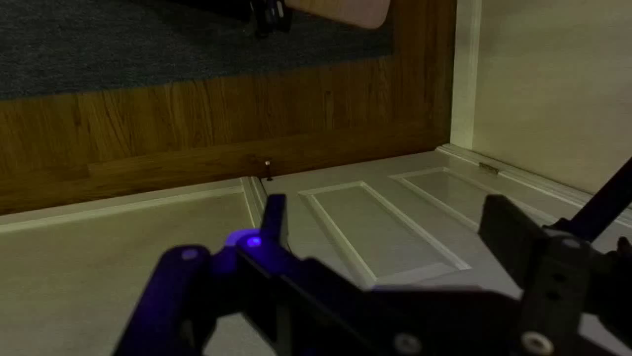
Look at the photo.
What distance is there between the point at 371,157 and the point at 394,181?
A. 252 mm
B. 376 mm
A. 252 mm
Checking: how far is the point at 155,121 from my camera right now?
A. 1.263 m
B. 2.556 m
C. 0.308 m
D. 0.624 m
A. 1.263 m
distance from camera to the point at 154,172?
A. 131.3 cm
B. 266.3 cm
A. 131.3 cm
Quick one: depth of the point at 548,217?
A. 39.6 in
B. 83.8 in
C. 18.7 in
A. 39.6 in
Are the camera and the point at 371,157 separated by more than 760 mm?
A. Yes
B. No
A. Yes
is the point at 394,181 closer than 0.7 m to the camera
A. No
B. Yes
A. No
